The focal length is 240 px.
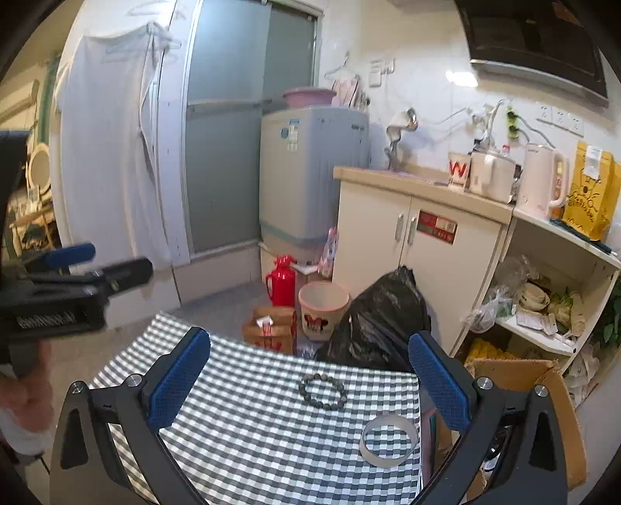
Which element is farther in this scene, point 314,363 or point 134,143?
point 134,143

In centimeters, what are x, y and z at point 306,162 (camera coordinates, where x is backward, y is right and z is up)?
(-100.6, -1.7, 43.4)

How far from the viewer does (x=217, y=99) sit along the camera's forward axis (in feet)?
3.420

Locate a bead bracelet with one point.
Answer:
(323,391)

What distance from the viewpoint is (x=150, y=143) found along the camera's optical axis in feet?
2.801

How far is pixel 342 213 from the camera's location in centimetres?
106.3

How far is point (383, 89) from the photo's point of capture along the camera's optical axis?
3.571 feet

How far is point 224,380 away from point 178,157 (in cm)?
113.7

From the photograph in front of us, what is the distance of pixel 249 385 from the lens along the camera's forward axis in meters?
0.367

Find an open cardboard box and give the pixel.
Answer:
(516,375)

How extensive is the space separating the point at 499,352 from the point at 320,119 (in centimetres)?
135.3

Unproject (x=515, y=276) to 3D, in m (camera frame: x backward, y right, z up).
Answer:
(-0.642, 0.753, -0.058)

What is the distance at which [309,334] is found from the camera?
113.6 centimetres

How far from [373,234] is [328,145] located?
1.534 ft

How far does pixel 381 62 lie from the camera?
3.349ft

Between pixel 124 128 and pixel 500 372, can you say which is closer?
pixel 500 372

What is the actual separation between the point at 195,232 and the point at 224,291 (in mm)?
443

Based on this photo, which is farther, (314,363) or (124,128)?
(124,128)

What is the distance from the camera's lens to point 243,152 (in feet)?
4.158
